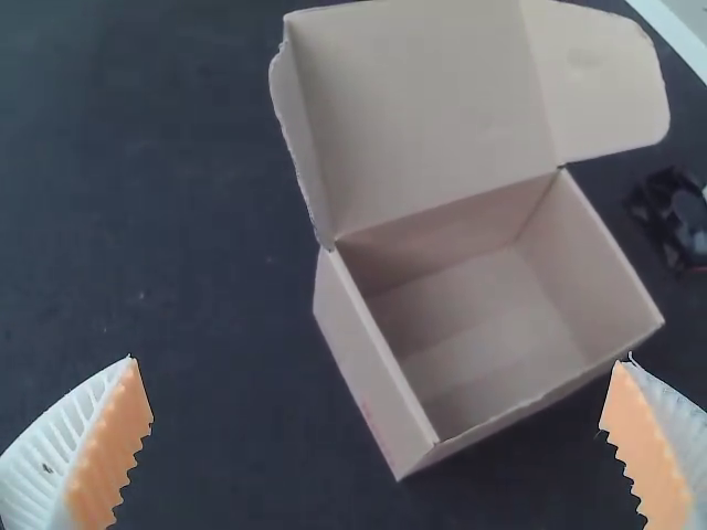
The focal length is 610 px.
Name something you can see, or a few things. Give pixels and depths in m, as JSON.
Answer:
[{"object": "fan", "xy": [675, 212], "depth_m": 0.505}]

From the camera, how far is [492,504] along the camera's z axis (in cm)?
35.9

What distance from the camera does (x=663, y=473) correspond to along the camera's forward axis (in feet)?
0.307

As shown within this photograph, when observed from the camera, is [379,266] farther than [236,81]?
No

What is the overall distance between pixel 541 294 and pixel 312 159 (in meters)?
0.225

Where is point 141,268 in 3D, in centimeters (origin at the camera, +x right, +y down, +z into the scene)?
(-16.6, -0.5, 39.5)

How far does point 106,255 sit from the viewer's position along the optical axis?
0.395 m

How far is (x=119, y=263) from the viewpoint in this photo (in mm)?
394

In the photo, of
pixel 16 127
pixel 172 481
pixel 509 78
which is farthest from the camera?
pixel 16 127

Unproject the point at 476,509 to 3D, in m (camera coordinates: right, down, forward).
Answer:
(0.060, 0.147, 0.356)

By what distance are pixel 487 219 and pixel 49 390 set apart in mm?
315

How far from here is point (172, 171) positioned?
440 millimetres

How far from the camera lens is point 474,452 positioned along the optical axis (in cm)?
37.5

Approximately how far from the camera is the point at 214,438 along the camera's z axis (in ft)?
1.145

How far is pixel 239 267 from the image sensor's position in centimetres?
41.0

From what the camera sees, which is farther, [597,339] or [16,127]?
[16,127]

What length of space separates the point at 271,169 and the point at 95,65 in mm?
222
